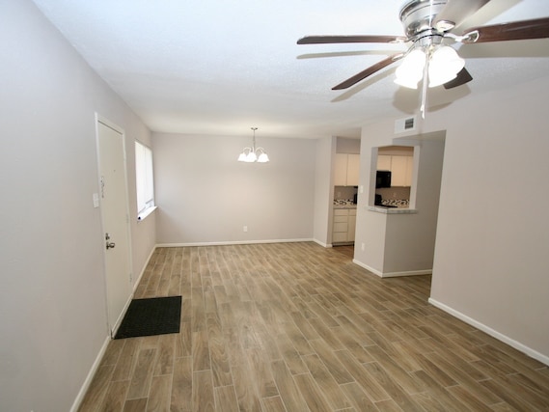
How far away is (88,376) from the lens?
1851 mm

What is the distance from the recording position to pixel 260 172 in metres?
6.01

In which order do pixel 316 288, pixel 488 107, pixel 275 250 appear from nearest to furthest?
1. pixel 488 107
2. pixel 316 288
3. pixel 275 250

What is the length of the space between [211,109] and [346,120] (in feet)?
6.94

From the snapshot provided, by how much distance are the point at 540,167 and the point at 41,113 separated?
3799mm

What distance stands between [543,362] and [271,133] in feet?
16.1

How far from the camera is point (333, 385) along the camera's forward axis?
2.00 meters

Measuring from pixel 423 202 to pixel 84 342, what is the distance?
4623mm

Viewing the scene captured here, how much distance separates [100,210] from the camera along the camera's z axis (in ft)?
7.17

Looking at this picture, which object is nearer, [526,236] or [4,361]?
[4,361]

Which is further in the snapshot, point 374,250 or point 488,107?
point 374,250

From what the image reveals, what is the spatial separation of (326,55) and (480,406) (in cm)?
270

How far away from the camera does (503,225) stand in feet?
8.77

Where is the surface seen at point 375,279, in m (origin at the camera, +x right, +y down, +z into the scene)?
(1.60, 1.17, 4.14)

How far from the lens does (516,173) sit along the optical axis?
8.39ft

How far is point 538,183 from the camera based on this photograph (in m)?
2.40

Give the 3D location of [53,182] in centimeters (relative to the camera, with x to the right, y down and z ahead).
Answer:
(-131, -14, 143)

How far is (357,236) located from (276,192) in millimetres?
2223

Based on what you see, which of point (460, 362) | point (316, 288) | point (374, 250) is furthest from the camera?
point (374, 250)

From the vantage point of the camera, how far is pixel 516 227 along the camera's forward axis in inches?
101

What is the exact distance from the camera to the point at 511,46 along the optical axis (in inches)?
71.0

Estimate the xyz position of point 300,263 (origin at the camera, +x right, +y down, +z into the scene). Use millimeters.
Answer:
(473, 1087, 4792)

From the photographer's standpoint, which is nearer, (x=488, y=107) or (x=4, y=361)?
(x=4, y=361)
